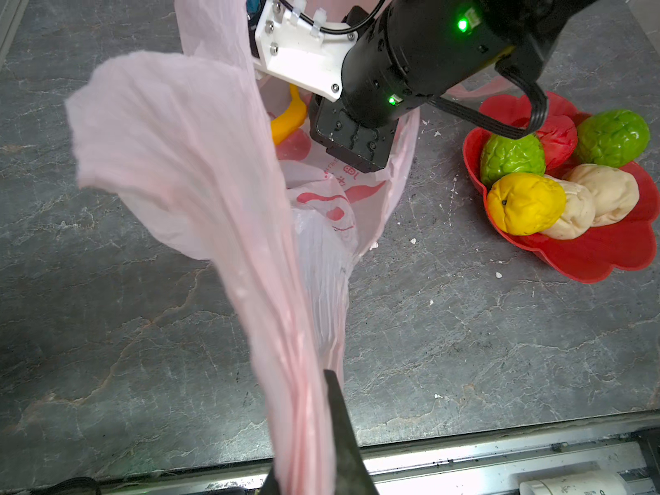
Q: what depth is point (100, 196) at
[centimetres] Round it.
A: Approximately 31 centimetres.
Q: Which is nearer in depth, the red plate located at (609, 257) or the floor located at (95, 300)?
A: That's the floor.
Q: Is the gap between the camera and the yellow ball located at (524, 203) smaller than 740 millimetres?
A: yes
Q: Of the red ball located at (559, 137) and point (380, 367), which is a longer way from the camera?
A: The red ball located at (559, 137), I'd say.
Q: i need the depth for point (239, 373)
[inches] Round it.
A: It's roughly 11 inches from the lens.
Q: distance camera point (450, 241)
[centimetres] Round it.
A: Approximately 36 centimetres.
